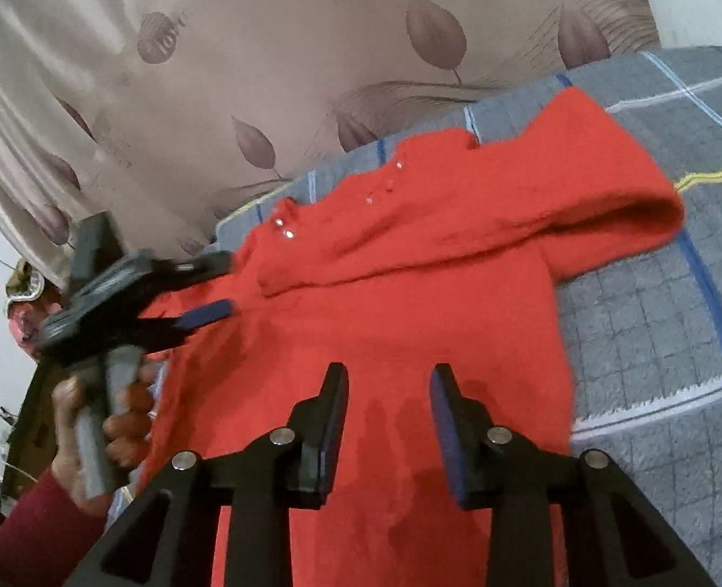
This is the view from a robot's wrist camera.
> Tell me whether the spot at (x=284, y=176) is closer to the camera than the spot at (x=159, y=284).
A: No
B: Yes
A
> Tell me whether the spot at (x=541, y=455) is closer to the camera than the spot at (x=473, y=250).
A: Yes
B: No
A
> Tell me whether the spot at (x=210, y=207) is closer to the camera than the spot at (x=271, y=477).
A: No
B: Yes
A
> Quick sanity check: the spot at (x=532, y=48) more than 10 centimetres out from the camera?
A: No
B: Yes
B
